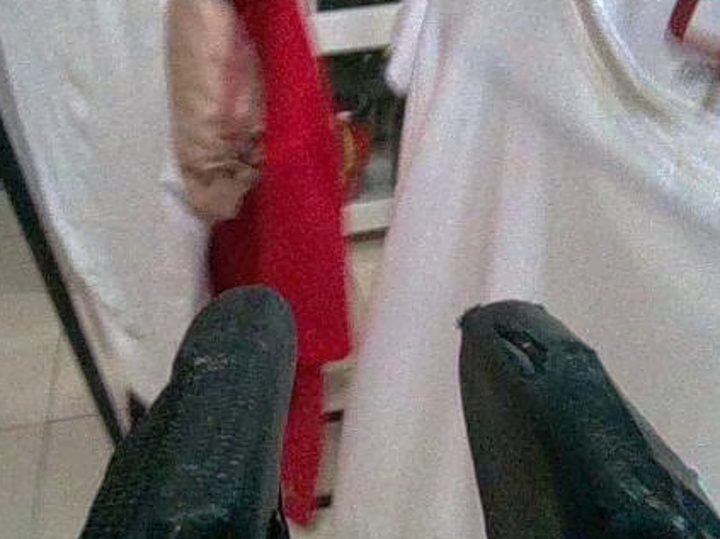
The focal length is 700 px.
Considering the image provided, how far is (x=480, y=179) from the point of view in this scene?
372 mm

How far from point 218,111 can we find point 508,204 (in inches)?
7.76

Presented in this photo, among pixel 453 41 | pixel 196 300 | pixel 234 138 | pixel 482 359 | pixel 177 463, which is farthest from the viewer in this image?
pixel 196 300

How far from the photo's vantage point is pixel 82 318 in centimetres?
72.4

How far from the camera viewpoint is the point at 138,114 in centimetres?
49.2

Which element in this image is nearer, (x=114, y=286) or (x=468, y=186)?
(x=468, y=186)

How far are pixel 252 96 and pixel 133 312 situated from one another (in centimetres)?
32.1

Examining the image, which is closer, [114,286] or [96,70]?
[96,70]

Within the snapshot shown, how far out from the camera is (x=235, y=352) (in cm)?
7.8

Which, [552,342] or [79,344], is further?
[79,344]

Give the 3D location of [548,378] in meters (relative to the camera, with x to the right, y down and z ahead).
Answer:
(0.020, 0.012, 0.075)

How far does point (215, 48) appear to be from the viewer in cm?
41.8

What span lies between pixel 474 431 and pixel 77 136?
1.775 ft

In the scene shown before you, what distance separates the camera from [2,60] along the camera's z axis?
1.820 ft

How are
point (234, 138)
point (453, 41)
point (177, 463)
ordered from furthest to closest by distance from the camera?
point (234, 138) → point (453, 41) → point (177, 463)

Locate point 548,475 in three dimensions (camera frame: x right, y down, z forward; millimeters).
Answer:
(18, 20, 68)

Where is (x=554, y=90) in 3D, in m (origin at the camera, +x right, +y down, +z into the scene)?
(0.085, -0.079, 0.308)

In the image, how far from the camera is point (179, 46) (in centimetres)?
42.8

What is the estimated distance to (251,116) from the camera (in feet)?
1.455

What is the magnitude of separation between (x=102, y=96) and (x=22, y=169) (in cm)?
14.3

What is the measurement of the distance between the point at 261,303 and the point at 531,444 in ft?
0.122

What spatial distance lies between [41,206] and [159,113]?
0.747 ft

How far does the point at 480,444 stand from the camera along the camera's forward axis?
8.7 centimetres
